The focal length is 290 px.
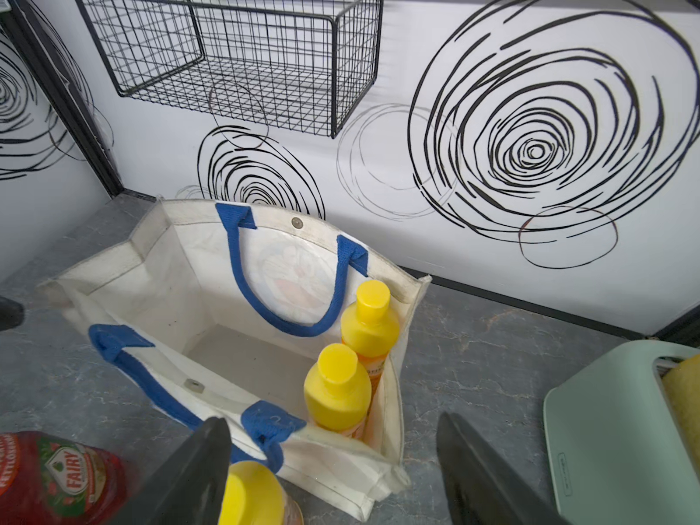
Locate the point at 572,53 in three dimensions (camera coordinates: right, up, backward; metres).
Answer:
(0.240, 0.212, -0.333)

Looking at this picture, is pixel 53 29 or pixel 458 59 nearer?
pixel 458 59

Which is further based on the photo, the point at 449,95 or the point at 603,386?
the point at 449,95

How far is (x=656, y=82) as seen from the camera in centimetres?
32.8

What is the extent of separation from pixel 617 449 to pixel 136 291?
489 millimetres

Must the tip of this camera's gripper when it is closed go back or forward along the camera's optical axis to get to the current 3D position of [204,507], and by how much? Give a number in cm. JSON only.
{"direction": "back", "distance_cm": 1.8}

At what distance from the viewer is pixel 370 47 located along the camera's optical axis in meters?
0.335

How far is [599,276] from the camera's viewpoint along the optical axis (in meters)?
0.492

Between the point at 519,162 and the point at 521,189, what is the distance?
42 mm

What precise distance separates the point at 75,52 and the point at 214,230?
55.7cm

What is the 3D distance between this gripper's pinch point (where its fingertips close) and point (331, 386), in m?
0.112

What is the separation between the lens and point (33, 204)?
0.590 m

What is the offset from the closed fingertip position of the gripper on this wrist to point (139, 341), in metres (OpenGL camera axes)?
(-0.164, -0.009, -0.130)

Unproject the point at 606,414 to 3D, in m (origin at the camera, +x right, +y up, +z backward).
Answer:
(0.255, -0.142, -0.310)

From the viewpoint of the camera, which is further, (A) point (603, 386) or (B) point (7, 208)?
(B) point (7, 208)

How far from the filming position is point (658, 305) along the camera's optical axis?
0.488m

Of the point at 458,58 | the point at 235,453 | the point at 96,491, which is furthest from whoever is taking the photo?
the point at 458,58

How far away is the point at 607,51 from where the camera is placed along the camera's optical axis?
1.062ft

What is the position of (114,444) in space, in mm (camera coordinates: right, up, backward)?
(-309, -223, -366)

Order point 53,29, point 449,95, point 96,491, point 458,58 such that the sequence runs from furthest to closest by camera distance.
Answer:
point 53,29
point 449,95
point 458,58
point 96,491

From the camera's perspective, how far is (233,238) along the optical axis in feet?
1.071

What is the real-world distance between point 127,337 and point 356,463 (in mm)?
195

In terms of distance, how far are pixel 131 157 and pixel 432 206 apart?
2.344 feet

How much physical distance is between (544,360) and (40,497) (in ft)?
2.027

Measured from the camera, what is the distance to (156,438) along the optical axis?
37.4 cm

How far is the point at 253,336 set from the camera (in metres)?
0.464

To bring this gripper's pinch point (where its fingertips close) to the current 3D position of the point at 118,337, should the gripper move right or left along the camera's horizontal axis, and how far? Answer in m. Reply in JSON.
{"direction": "left", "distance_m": 0.171}
